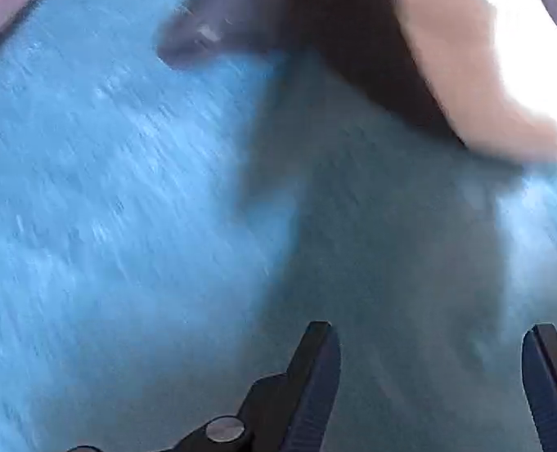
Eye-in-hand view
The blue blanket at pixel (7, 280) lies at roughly 17.6 cm from the camera.
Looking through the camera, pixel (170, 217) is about 19.4 cm away.
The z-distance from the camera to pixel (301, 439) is 8.5 cm.
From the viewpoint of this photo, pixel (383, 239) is 19.7 cm away.
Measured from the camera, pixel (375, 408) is 16.4 cm away.
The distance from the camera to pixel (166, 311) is 17.8 cm.
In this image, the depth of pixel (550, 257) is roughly 19.7 cm.
